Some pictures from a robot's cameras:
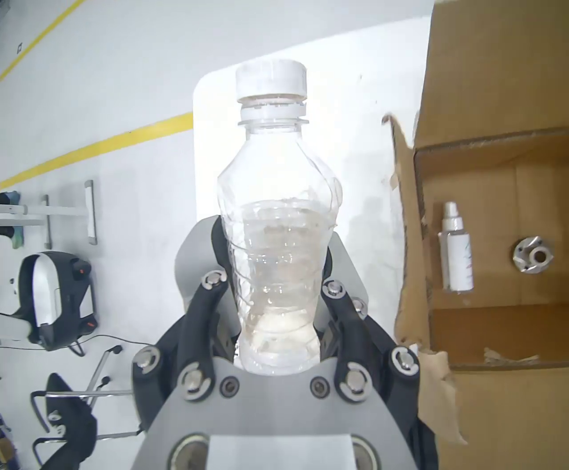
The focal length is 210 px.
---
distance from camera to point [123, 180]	140.2 centimeters
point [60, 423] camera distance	103.8 centimeters
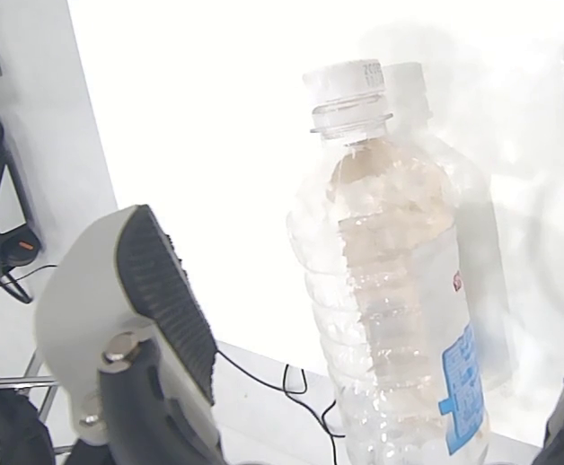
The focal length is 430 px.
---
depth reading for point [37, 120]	152.3 centimeters
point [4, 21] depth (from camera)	143.1 centimeters
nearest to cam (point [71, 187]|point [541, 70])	point [541, 70]
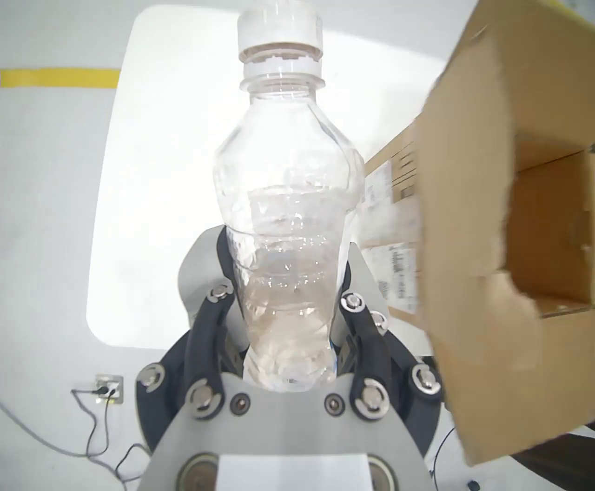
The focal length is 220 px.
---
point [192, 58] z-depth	36.2 centimeters
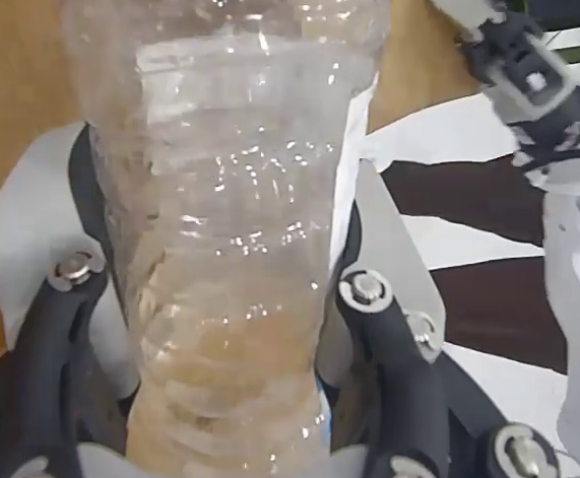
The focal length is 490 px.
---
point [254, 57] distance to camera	7.0 centimeters
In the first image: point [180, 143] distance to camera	123.6 centimeters
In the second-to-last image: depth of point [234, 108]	37.1 centimeters
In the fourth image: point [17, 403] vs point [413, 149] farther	point [413, 149]
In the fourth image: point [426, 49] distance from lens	34.4 centimeters
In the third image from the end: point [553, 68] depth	19.4 centimeters
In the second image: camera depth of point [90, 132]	139.0 centimeters
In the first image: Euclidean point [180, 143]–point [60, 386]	154.7 centimeters
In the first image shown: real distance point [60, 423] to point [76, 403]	17.4 centimeters
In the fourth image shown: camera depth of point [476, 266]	91.7 centimeters
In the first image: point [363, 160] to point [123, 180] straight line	159.7 centimeters
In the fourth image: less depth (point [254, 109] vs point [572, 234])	point [254, 109]
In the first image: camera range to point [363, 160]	37.7 centimeters
